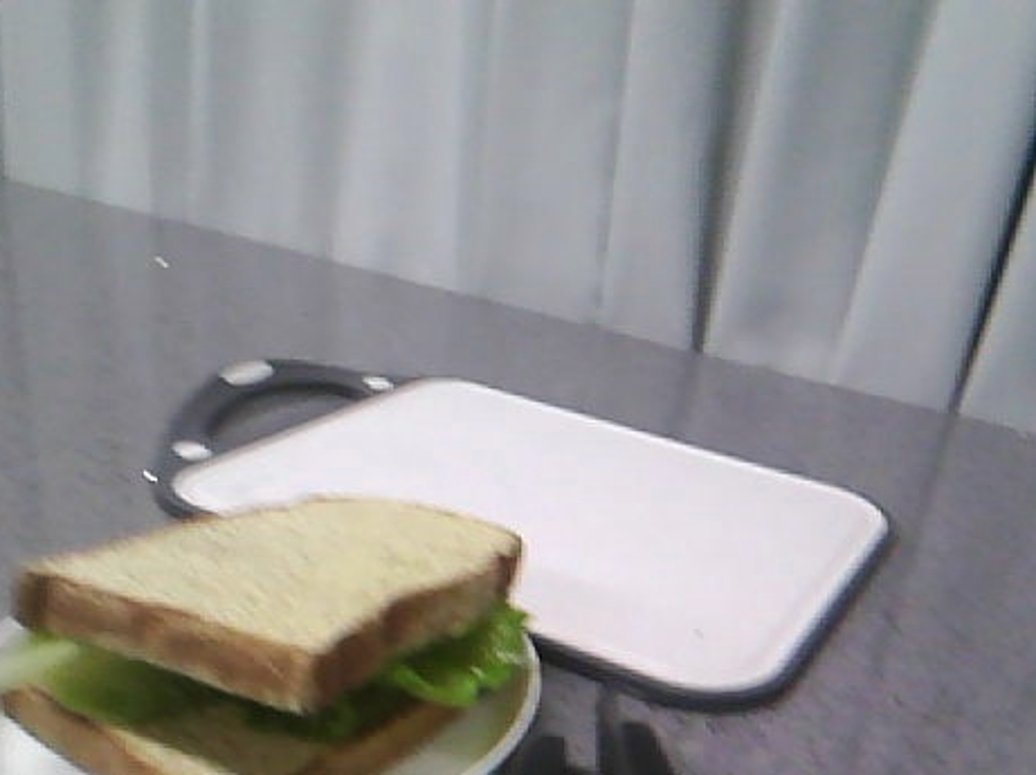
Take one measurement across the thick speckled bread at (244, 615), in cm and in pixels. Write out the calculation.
Real span ≈ 13.2 cm
Endpoints: (89, 642), (513, 571)
Span in the image = √((513 - 89)² + (642 - 571)²) = 430 px
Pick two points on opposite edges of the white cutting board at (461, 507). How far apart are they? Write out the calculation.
Real span ≈ 30.7 cm
Endpoints: (245, 445), (828, 613)
Span in the image = √((828 - 245)² + (613 - 445)²) = 607 px
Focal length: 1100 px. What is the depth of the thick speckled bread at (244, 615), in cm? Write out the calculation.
Depth = focal length × real span / span in the image = 1100 × 13.2 / 430 = 33.8 cm
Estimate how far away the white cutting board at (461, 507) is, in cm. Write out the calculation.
Depth = focal length × real span / span in the image = 1100 × 30.7 / 607 = 55.6 cm
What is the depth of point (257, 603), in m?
0.32
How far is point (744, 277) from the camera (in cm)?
82.1
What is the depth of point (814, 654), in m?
0.46
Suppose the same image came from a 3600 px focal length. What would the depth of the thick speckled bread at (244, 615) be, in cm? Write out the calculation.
Depth = focal length × real span / span in the image = 3600 × 13.2 / 430 = 110.5 cm
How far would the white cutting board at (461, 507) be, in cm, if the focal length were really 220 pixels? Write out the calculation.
Depth = focal length × real span / span in the image = 220 × 30.7 / 607 = 11.1 cm
